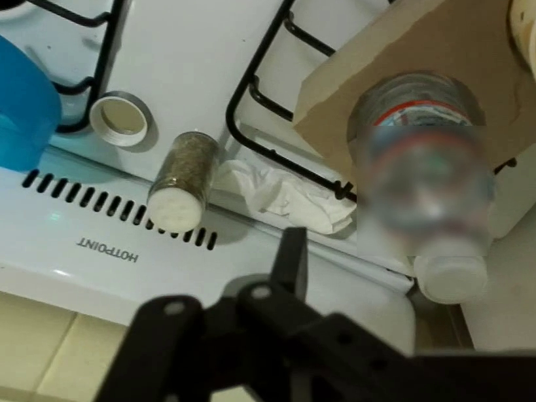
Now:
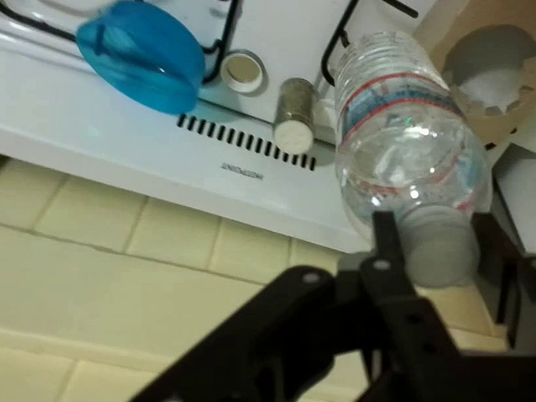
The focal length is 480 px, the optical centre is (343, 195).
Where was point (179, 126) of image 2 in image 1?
[25, 186]
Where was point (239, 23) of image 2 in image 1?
[117, 57]
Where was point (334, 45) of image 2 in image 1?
[241, 94]
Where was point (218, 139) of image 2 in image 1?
[81, 205]
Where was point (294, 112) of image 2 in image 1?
[181, 178]
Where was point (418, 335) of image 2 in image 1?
on the gripper
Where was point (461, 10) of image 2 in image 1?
[395, 53]
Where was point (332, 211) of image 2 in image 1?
hidden
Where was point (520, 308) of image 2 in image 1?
on the gripper
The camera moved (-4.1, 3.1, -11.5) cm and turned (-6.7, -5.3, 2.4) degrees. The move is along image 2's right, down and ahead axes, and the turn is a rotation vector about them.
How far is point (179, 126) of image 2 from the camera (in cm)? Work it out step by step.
Same point in image 1: (25, 186)
Lens distortion: small
Corrected for the turn = (25, 186) rotated by (6.7, 5.3, -2.4) degrees = (82, 143)
Disparity in x = 82 - 179 = -97 px
Pixels from centre = 82 - 343 = -261 px
Depth = (focal length * move right - pixels from centre * move ahead) / disparity = (480 * (-4.1) - (-261) * (-11.5)) / (-97) = (-1968 - 3001.5) / (-97) = -4969.5 / (-97) = 51.2 cm
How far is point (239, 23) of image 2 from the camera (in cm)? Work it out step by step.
Same point in image 1: (117, 57)
Lens distortion: small
Corrected for the turn = (117, 57) rotated by (6.7, 5.3, -2.4) degrees = (155, 10)
Disparity in x = 155 - 239 = -84 px
Pixels from centre = 155 - 343 = -188 px
Depth = (focal length * move right - pixels from centre * move ahead) / disparity = (480 * (-4.1) - (-188) * (-11.5)) / (-84) = (-1968 - 2162) / (-84) = -4130 / (-84) = 49.2 cm
